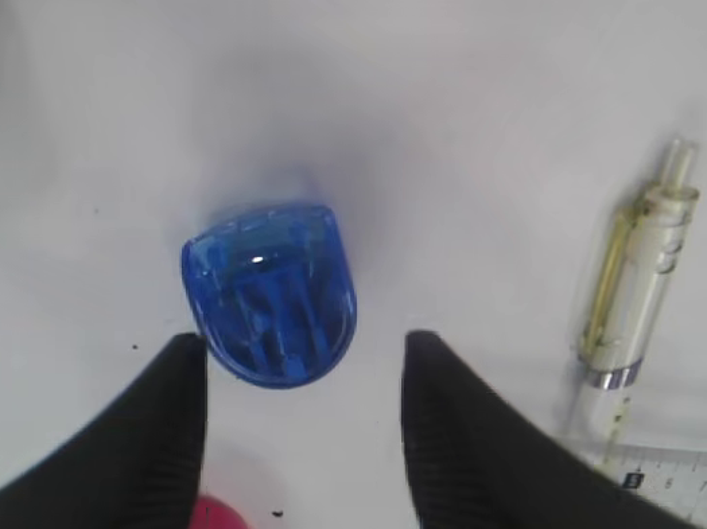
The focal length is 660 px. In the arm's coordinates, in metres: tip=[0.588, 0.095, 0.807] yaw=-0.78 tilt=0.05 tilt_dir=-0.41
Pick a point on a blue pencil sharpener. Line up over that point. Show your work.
Blue pencil sharpener: pixel (268, 292)
Spot straight below the gripper: (298, 306)
Error right in the picture ≈ -0.006 m
Error up in the picture ≈ 0.002 m
Picture right, in the arm's axes = (cos(yaw), sin(yaw)) = (cos(-0.78), sin(-0.78)) = (0.711, -0.703)
Picture up, in the arm's axes = (-sin(yaw), cos(yaw)) = (0.703, 0.711)
Move = error right * picture right + error up * picture up = -0.006 * (0.711, -0.703) + 0.002 * (0.703, 0.711) = (-0.003, 0.006) m
New position = tip + move = (0.588, 0.095) + (-0.003, 0.006) = (0.585, 0.101) m
Length of the move = sqrt((-0.003)^2 + 0.006^2) = 0.007 m
Lined up before the move (within 0.02 m)? 0.007 < 0.02, so yes
